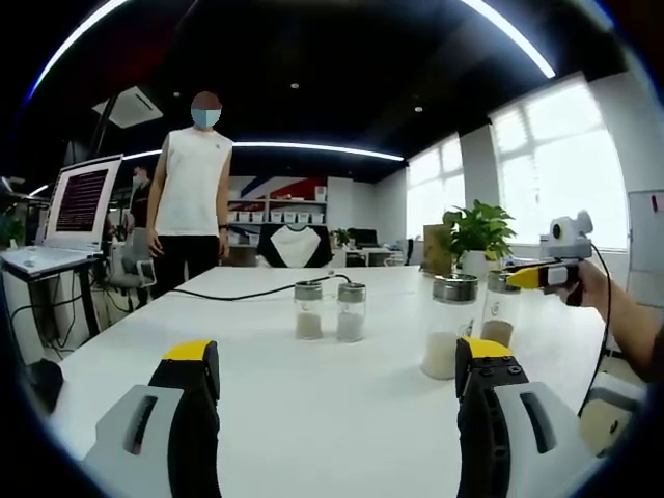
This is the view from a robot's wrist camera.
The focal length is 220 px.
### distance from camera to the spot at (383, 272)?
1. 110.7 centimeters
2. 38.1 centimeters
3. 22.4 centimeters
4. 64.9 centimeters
1

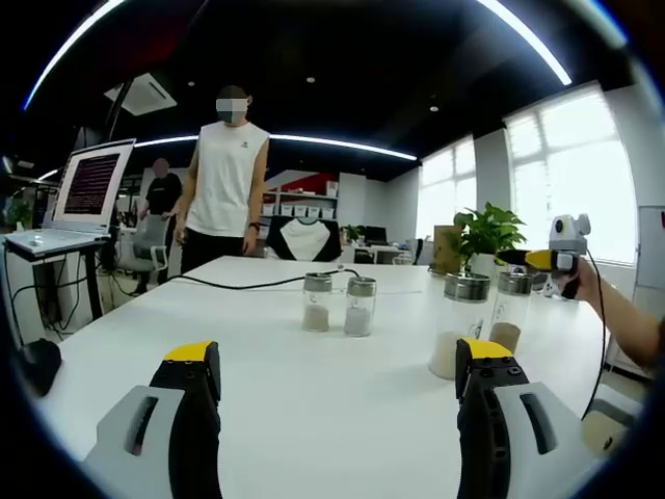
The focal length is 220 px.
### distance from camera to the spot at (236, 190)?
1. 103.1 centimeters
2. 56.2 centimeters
1

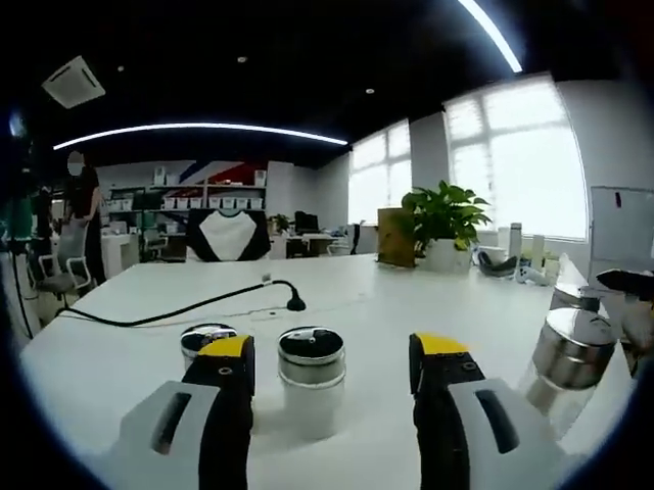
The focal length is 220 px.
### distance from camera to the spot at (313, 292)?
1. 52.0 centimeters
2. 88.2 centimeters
1

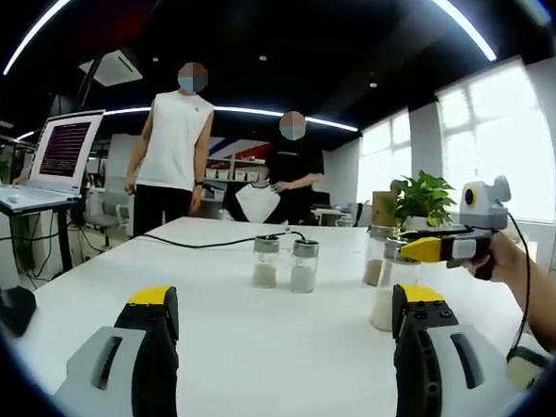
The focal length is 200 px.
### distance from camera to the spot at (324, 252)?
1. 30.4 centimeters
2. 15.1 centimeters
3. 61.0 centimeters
3

